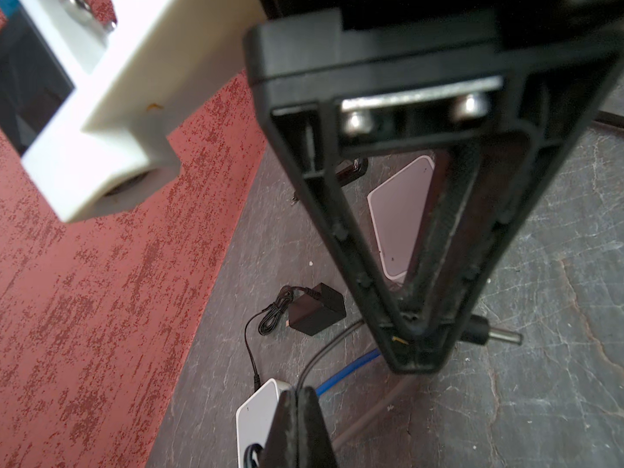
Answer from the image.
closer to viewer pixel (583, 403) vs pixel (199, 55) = pixel (199, 55)
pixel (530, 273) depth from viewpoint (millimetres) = 198
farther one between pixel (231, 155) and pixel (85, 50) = pixel (231, 155)
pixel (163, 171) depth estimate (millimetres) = 98
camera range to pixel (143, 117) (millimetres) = 83
